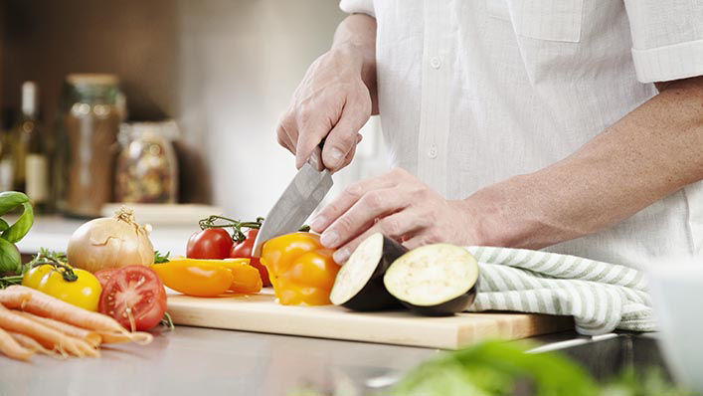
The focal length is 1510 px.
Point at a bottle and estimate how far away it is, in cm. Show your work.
Location: (31, 152)
Endpoints: (25, 82), (36, 212)
Apparent size = sqrt((36 - 25)^2 + (212 - 82)^2) = 130 px
Real size: about 29.6 cm
Depth = focal length * real size / apparent size = 1510 * 29.6 / 130 = 343.8 cm
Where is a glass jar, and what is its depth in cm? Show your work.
Location: (87, 144)
Endpoints: (80, 216), (93, 75)
Apparent size = sqrt((93 - 80)^2 + (216 - 75)^2) = 142 px
Real size: about 30.9 cm
Depth = focal length * real size / apparent size = 1510 * 30.9 / 142 = 328.6 cm
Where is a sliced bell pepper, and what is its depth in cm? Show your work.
Location: (209, 276)
Endpoints: (156, 273), (261, 280)
Apparent size = sqrt((261 - 156)^2 + (280 - 273)^2) = 105 px
Real size: about 11.3 cm
Depth = focal length * real size / apparent size = 1510 * 11.3 / 105 = 162.5 cm
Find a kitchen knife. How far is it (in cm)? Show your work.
Location: (296, 200)
Endpoints: (254, 256), (323, 139)
Apparent size = sqrt((323 - 254)^2 + (256 - 139)^2) = 136 px
Real size: about 15.6 cm
Depth = focal length * real size / apparent size = 1510 * 15.6 / 136 = 173.2 cm
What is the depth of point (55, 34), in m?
3.556
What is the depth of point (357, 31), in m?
2.084
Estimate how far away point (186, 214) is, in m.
3.057
